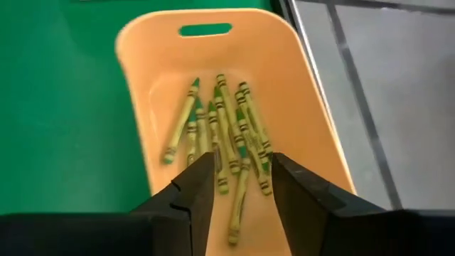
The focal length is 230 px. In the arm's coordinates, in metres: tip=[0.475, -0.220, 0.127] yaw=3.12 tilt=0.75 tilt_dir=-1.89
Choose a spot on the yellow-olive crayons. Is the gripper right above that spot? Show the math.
Yellow-olive crayons: pixel (224, 135)
Where the gripper would land: (204, 186)
Offset right in the image ≈ 0.016 m
Offset up in the image ≈ 0.048 m
Image right, in the arm's axes = (cos(yaw), sin(yaw)) = (cos(3.12), sin(3.12)) = (-1.000, 0.022)
Image up, in the arm's axes = (-sin(yaw), cos(yaw)) = (-0.022, -1.000)
Move = offset right × image right + offset up × image up = 0.016 × (-1.000, 0.022) + 0.048 × (-0.022, -1.000) = (-0.017, -0.048) m
Target = tip + move = (0.475, -0.220) + (-0.017, -0.048) = (0.458, -0.268) m
Length of the move = √((-0.017)² + (-0.048)²) = 0.051 m
Lined up (within 0.02 m)? 0.051 ≥ 0.02, so no
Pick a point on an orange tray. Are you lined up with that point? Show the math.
Orange tray: pixel (312, 107)
Where the gripper would land: (204, 186)
Offset right in the image ≈ 0.077 m
Offset up in the image ≈ 0.061 m
Image right, in the arm's axes = (cos(yaw), sin(yaw)) = (cos(3.12), sin(3.12)) = (-1.000, 0.022)
Image up, in the arm's axes = (-sin(yaw), cos(yaw)) = (-0.022, -1.000)
Move = offset right × image right + offset up × image up = 0.077 × (-1.000, 0.022) + 0.061 × (-0.022, -1.000) = (-0.078, -0.059) m
Target = tip + move = (0.475, -0.220) + (-0.078, -0.059) = (0.397, -0.279) m
Length of the move = √((-0.078)² + (-0.059)²) = 0.098 m
Lined up (within 0.02 m)? 0.098 ≥ 0.02, so no
